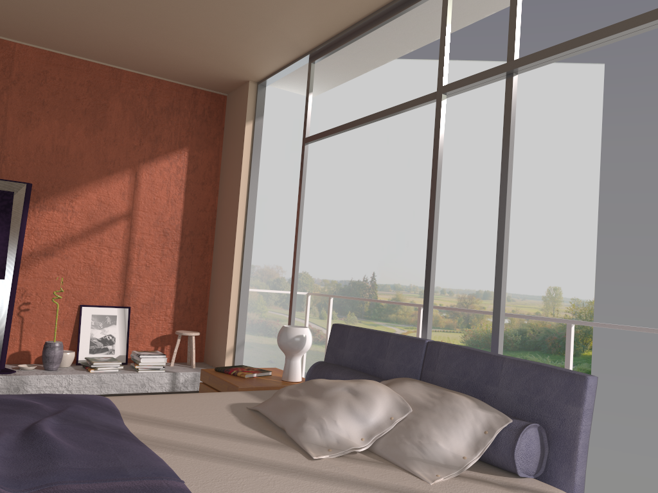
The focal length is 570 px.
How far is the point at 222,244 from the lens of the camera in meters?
5.87

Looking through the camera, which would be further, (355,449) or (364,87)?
(364,87)

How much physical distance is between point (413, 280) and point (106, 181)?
17.5 metres

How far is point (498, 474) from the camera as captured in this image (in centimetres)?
199

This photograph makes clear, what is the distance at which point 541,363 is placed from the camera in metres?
2.20

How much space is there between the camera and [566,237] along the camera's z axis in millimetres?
21488

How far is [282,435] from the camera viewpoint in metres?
2.29

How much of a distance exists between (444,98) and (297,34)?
66.2 inches

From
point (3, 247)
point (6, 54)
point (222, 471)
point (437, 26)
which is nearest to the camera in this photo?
point (222, 471)

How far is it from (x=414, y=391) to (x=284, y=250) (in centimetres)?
2056

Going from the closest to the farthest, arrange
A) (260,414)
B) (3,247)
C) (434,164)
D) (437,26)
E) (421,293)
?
(260,414)
(434,164)
(437,26)
(3,247)
(421,293)

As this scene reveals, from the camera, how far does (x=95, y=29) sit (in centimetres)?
474

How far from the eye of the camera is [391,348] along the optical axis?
2910 mm

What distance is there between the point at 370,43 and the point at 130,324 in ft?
11.4

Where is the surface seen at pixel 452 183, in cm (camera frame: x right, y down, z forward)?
(479, -246, 2217)

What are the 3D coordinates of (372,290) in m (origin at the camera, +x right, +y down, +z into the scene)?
(1.69, 1.72, 22.24)

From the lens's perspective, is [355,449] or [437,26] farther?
[437,26]

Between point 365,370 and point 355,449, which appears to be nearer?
point 355,449

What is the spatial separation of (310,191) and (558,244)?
9.76m

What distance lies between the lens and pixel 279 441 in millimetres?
2200

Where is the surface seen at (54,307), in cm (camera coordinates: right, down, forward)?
(-253, 57, 525)

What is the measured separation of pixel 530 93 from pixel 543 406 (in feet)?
72.6

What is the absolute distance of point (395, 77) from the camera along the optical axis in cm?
2277
